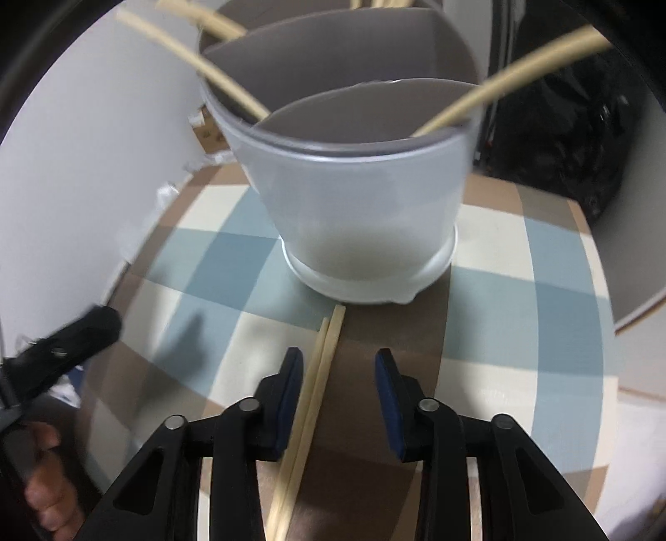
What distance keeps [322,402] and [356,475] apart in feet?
0.148

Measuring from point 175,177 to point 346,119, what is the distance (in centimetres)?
113.6

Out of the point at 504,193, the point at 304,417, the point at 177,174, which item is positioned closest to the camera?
the point at 304,417

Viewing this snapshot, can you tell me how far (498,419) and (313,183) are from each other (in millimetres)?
98

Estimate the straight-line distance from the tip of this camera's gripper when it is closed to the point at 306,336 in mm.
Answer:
31

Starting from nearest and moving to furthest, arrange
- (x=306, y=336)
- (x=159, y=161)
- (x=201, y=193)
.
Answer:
(x=306, y=336)
(x=201, y=193)
(x=159, y=161)

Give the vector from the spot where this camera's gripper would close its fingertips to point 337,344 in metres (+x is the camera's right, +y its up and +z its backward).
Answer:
(-0.002, 0.005, -0.015)

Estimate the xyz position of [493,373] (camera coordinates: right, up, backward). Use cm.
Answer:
(8.6, -4.7, -12.0)

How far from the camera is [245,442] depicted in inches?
2.43

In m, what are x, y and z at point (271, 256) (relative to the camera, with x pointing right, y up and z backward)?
(-0.051, 0.024, -0.184)

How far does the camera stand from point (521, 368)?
117mm

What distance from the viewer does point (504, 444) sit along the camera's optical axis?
0.055m

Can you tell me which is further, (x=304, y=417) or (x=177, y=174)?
(x=177, y=174)

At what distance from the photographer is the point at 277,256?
7.19 inches

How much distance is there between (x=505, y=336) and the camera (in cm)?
12.9

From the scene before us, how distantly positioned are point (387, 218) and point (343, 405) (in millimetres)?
96

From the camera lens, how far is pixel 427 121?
0.070 m

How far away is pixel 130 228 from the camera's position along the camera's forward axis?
0.727 m

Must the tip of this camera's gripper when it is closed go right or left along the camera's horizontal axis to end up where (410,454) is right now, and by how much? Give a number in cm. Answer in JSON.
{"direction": "right", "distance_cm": 2.0}

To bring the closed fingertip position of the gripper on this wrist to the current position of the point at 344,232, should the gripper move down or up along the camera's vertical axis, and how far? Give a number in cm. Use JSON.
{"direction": "up", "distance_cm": 5.8}

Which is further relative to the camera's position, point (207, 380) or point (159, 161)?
point (159, 161)

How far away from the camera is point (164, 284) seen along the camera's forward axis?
7.42 inches

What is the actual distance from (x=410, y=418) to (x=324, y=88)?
0.139m

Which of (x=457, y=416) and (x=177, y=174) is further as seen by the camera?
(x=177, y=174)

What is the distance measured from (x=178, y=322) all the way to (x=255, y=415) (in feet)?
0.446

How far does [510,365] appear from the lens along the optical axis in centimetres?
12.0

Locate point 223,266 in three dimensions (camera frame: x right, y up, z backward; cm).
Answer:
(-9.2, 1.8, -18.7)
